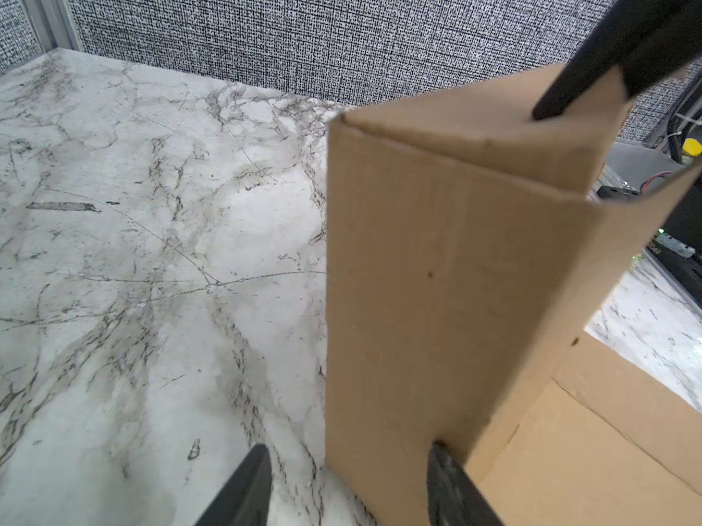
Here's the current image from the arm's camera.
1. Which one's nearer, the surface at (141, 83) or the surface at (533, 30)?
The surface at (141, 83) is closer to the camera.
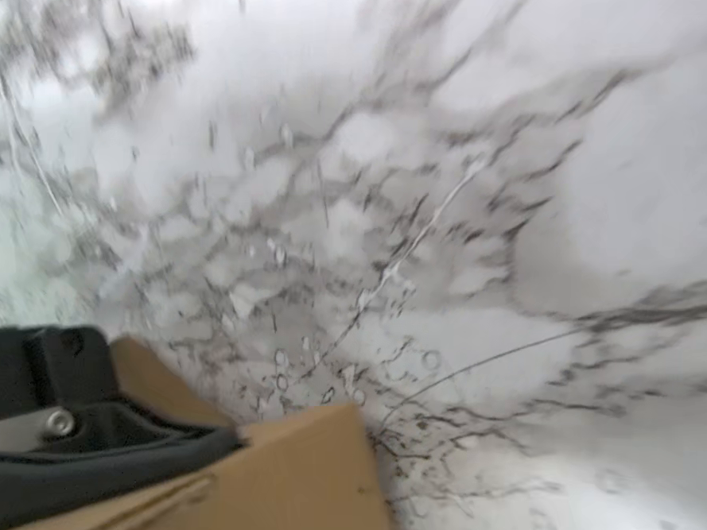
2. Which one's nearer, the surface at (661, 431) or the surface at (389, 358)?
The surface at (661, 431) is closer to the camera.
